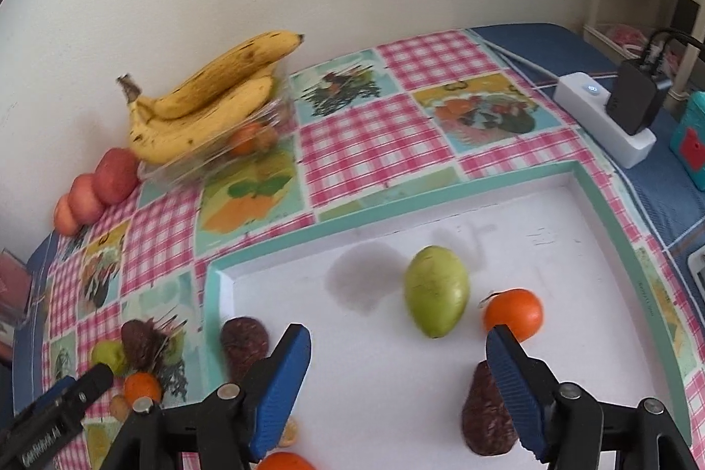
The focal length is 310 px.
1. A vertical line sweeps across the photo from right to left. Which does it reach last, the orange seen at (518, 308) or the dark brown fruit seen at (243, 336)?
The dark brown fruit
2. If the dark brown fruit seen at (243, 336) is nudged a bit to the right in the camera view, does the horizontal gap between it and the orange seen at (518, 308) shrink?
Yes
